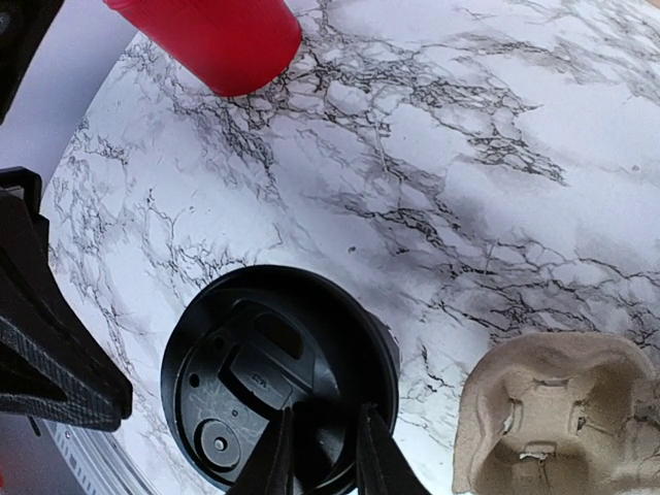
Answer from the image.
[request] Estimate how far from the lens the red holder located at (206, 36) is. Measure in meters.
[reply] 0.219m.
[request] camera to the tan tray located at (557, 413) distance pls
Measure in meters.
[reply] It's roughly 0.156m from the lens.
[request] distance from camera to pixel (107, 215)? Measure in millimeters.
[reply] About 334mm from the camera.
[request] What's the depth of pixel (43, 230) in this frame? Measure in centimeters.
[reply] The depth is 12.1cm.
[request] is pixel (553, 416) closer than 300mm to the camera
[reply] yes
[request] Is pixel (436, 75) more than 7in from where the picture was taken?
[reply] yes
